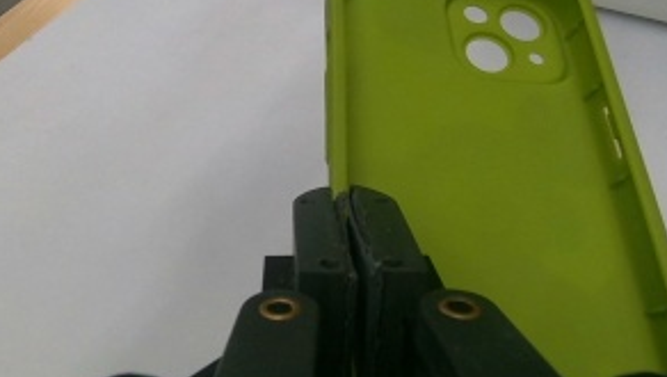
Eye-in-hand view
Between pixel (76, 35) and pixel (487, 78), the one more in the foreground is pixel (487, 78).
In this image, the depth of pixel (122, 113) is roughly 295mm.
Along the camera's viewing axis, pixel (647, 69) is 263mm out.
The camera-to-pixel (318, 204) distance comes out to 95mm.
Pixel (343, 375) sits 77mm from the camera.
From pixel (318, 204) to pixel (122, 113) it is 242mm.
